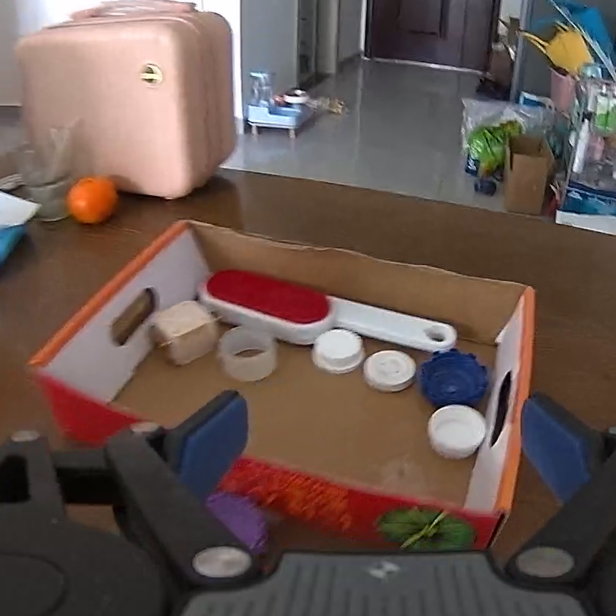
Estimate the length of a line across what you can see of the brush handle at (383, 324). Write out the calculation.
Physical size ~ 10.9 cm
Edges: (334, 313), (455, 342)
Size in pixels = sqrt((455 - 334)**2 + (342 - 313)**2) = 124 px
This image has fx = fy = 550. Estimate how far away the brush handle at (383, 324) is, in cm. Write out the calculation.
Distance = focal length * physical size / size in pixels = 550 * 10.9 / 124 = 48.3 cm
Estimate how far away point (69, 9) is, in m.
2.760
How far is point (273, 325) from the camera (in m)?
0.465
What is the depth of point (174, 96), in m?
0.594
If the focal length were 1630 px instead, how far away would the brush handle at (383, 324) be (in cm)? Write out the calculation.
Distance = focal length * physical size / size in pixels = 1630 * 10.9 / 124 = 143.3 cm
